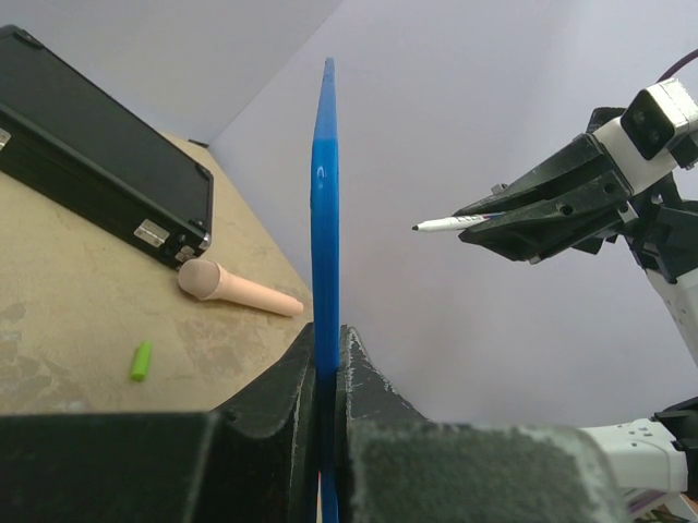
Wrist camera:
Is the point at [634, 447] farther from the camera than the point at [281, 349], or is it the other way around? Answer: The point at [281, 349]
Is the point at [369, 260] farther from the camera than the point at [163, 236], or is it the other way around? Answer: The point at [369, 260]
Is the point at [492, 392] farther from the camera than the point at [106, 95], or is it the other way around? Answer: The point at [492, 392]
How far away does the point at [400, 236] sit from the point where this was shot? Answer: 32.7 in
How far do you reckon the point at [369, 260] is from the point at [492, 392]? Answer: 13.3 in
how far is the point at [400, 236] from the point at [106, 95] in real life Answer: 20.8 in
